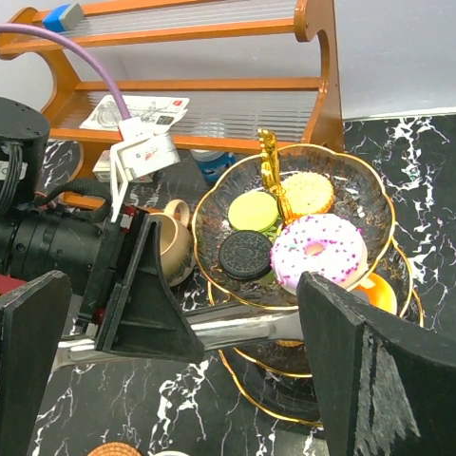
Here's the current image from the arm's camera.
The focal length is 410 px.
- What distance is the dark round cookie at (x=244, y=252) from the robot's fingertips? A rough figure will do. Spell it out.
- Nineteen centimetres
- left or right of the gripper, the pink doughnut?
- Right
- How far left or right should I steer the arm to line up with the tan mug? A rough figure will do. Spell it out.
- Two centimetres to the left
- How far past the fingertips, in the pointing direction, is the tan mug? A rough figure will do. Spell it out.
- Twenty-five centimetres
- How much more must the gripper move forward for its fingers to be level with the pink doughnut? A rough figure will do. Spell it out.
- Ten centimetres
